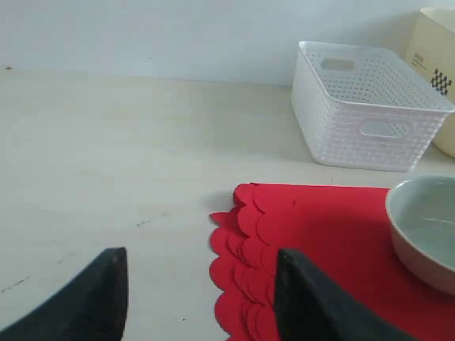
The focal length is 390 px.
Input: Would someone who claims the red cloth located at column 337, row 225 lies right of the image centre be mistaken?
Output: no
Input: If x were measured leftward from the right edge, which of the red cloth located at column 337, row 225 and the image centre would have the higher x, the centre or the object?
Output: the centre
